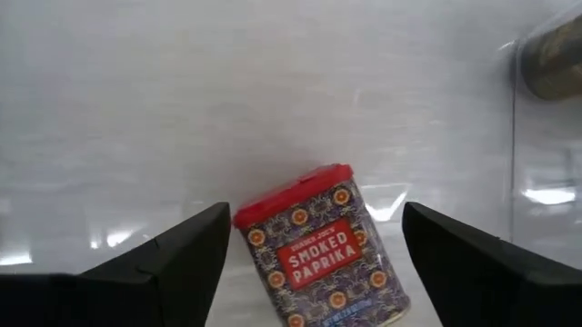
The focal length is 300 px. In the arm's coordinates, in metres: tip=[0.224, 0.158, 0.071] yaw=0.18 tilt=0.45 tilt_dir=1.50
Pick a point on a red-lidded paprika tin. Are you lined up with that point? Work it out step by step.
Red-lidded paprika tin: pixel (306, 226)
Spot straight below the gripper: (307, 212)
Offset right in the image ≈ -0.001 m
Offset up in the image ≈ -0.007 m
Image right, in the arm's axes = (cos(yaw), sin(yaw)) = (cos(0.18), sin(0.18)) = (0.984, 0.179)
Image up, in the arm's axes = (-sin(yaw), cos(yaw)) = (-0.179, 0.984)
Move = offset right × image right + offset up × image up = -0.001 × (0.984, 0.179) + (-0.007) × (-0.179, 0.984) = (0.000, -0.007) m
Goal = tip + move = (0.224, 0.158) + (0.000, -0.007) = (0.224, 0.151) m
Distance to move = √(0.000² + (-0.007)²) = 0.007 m
Lined up (within 0.02 m)? 0.007 < 0.02, so yes
